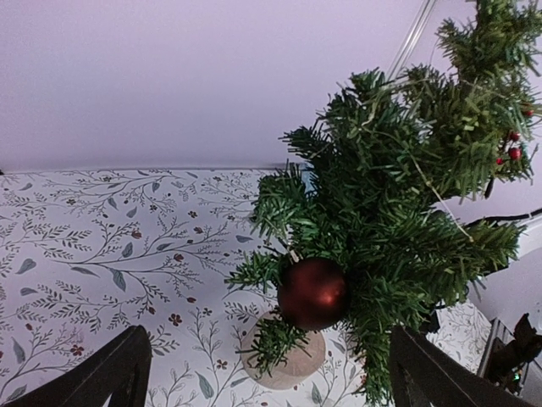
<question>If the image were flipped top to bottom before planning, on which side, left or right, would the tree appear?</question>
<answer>right</answer>
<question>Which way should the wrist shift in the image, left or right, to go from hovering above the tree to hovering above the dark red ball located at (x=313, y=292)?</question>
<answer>left</answer>
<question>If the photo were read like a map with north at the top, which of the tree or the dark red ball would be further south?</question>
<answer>the dark red ball</answer>
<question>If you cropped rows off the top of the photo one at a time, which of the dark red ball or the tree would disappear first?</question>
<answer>the tree</answer>
